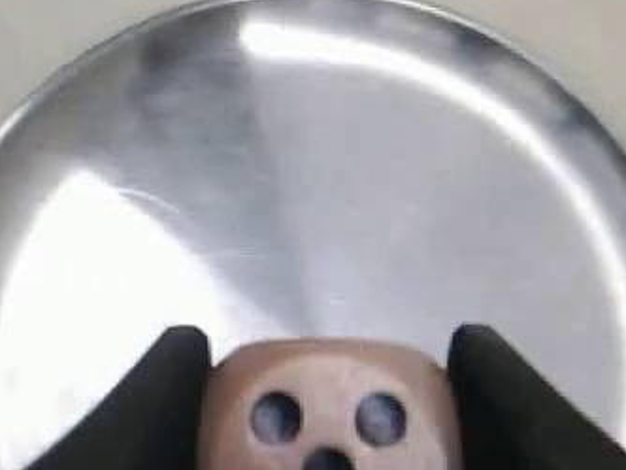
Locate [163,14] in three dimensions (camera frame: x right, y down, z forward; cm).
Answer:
(-4.7, -6.9, 28.6)

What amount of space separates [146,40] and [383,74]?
0.082m

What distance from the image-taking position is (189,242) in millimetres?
291

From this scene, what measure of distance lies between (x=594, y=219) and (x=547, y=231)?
17 millimetres

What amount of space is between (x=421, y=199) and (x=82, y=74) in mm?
117

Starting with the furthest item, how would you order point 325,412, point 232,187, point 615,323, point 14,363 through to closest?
1. point 615,323
2. point 232,187
3. point 14,363
4. point 325,412

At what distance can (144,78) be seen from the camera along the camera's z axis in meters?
0.290

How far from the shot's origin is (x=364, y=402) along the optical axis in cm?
10.5

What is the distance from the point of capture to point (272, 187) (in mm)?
301

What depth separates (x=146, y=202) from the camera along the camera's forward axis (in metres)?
0.290

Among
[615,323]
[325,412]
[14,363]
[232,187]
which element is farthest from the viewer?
[615,323]

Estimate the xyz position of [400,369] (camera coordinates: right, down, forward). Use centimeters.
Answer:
(1.0, 1.5, 10.6)

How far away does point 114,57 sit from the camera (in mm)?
281

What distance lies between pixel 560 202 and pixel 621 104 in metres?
0.056

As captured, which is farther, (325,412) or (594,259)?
(594,259)

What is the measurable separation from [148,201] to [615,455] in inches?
8.69

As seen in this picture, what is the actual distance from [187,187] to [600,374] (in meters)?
0.150

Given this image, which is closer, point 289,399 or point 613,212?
point 289,399

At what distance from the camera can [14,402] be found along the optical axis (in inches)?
10.61

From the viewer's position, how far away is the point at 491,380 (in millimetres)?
101

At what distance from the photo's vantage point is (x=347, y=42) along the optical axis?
31.0 cm

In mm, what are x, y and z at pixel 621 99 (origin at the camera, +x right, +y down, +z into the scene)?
(115, -51, 349)

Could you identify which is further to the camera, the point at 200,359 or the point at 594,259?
the point at 594,259
